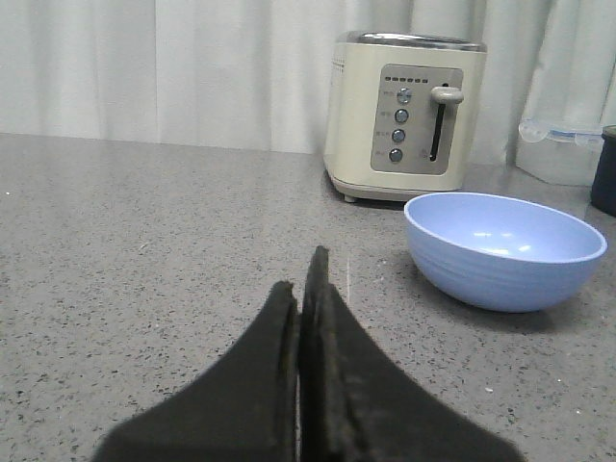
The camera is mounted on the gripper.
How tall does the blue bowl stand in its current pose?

6 cm

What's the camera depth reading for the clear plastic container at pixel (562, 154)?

66 cm

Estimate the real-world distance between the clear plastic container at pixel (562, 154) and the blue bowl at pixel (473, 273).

46 cm

